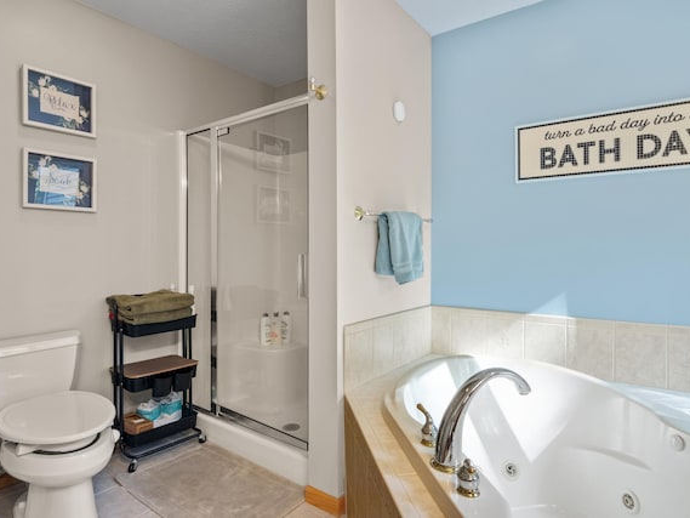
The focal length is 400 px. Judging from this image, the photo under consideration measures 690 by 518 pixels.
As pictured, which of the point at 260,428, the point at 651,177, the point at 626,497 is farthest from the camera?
the point at 260,428

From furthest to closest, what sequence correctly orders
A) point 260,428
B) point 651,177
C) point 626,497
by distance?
point 260,428 > point 651,177 > point 626,497

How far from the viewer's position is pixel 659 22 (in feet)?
6.14

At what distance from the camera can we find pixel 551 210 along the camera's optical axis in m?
2.14

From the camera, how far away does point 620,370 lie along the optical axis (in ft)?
6.42

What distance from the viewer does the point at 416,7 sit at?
7.28 feet

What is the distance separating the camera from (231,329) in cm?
250

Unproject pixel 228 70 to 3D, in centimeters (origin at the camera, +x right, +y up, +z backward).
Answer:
(-86, 139, -297)

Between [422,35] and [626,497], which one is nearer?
[626,497]

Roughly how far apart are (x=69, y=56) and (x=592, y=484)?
323cm

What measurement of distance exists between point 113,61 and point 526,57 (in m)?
2.34

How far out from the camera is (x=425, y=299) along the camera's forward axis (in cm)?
248

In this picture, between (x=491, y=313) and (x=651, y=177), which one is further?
(x=491, y=313)

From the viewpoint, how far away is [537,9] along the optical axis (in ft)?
7.10

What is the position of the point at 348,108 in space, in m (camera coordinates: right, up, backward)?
(0.01, 0.68, -1.84)

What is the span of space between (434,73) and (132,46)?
185 cm

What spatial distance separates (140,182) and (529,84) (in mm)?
2317

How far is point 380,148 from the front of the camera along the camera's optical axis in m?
2.06

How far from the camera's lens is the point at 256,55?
2.79m

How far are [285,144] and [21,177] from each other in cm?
132

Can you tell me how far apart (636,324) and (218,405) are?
7.53 feet

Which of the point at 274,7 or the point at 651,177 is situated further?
the point at 274,7

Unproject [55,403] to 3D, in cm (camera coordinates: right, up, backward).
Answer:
(-130, -65, -178)
